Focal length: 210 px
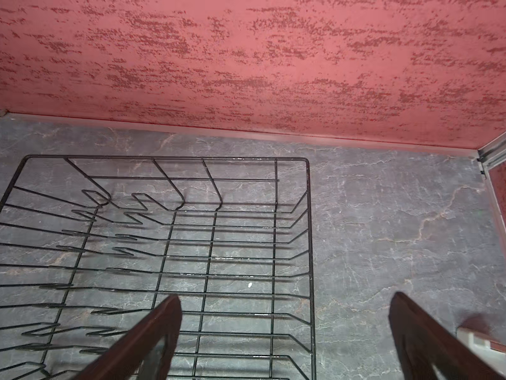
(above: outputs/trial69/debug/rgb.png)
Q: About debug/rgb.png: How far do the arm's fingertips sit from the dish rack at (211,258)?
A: 31.7 cm
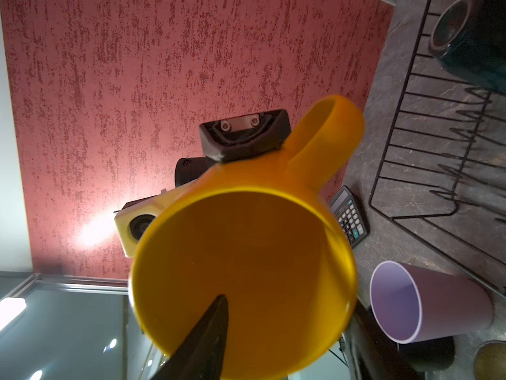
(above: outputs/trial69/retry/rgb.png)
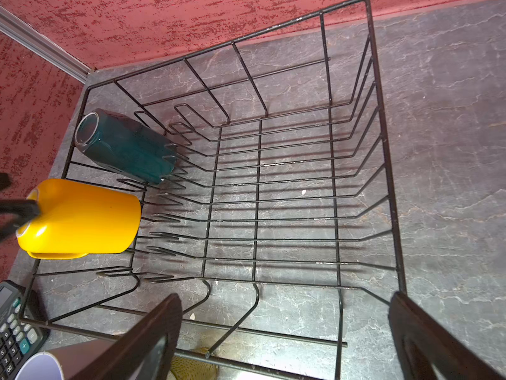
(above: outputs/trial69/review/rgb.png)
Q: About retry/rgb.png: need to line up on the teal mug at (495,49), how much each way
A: 22.0 cm to the right, 10.8 cm up
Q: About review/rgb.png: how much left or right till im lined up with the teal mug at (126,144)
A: 22.1 cm to the left
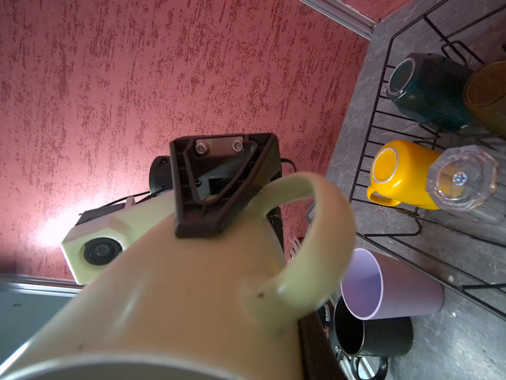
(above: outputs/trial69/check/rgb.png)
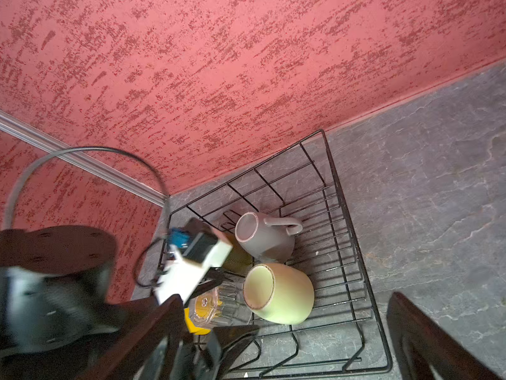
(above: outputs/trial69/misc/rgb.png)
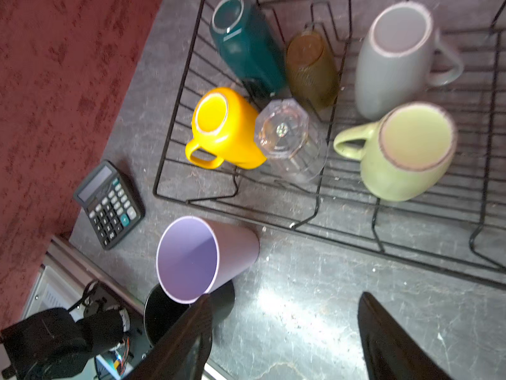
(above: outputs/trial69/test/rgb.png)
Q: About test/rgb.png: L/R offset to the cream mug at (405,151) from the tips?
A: 10.2 cm to the right
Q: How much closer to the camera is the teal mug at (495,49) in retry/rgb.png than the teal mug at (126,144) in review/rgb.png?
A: 7.7 cm
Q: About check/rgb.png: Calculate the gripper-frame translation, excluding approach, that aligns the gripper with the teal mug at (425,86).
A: 18.4 cm to the right, 7.2 cm up
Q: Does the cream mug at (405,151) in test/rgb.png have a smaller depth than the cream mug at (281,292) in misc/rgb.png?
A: yes
